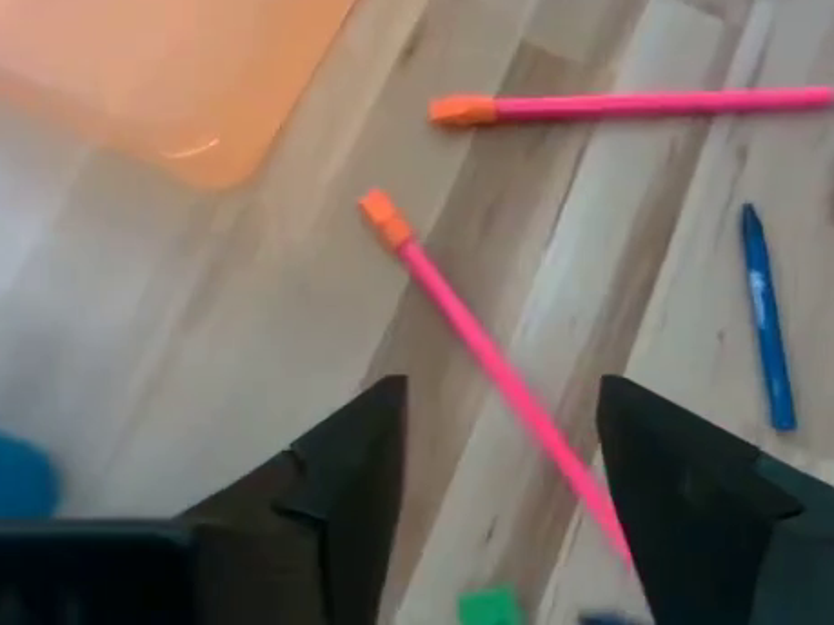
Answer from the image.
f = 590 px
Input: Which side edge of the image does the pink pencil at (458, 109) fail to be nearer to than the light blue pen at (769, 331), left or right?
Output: Right
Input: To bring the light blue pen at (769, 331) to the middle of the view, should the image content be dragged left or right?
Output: Left
